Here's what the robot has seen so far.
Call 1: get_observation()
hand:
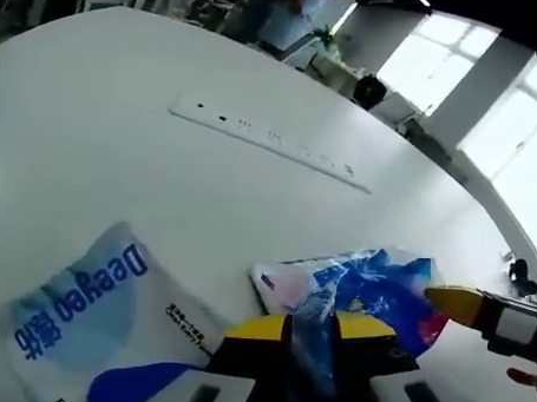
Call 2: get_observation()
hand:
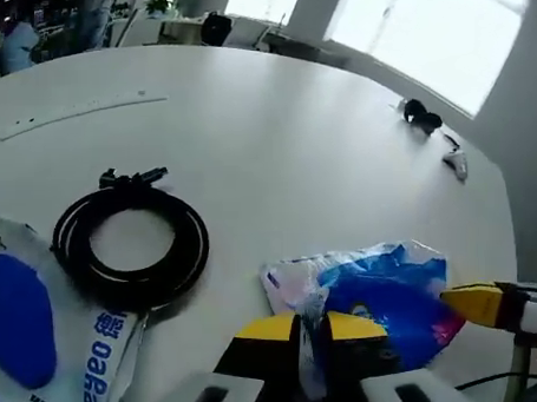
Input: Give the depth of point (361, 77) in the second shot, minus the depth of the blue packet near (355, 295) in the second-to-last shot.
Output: 117.4 cm.
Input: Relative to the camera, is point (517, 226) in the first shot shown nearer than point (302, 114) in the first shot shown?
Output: No.
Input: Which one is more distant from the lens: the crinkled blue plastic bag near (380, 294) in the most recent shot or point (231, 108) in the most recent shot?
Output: Point (231, 108) in the most recent shot.
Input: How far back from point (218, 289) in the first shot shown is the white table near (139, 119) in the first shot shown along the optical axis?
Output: 7.2 cm.
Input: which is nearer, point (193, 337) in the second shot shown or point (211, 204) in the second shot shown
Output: Point (193, 337) in the second shot shown.
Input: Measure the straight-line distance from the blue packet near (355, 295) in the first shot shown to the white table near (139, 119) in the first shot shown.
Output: 24.0 cm.
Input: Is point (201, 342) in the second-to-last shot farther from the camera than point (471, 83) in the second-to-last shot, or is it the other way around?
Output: Point (471, 83) in the second-to-last shot.
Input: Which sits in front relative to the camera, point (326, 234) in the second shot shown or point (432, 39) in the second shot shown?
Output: Point (326, 234) in the second shot shown.
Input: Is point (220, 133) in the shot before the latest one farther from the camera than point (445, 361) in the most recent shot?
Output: Yes.
